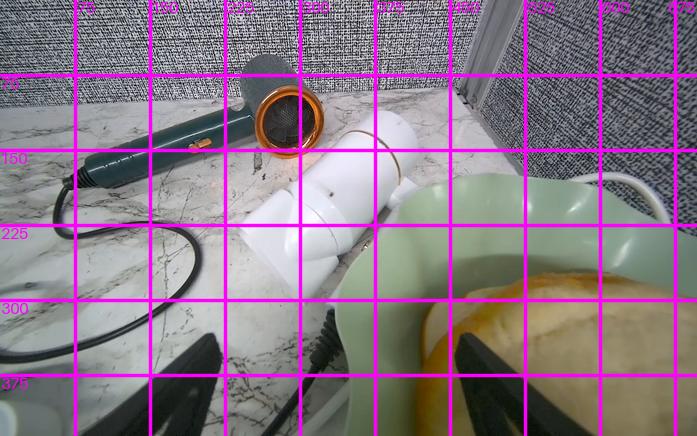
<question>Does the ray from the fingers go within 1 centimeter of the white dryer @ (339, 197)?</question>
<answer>No</answer>
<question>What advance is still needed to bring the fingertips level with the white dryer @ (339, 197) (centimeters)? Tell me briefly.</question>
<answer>About 9.2 centimeters, forward only.</answer>
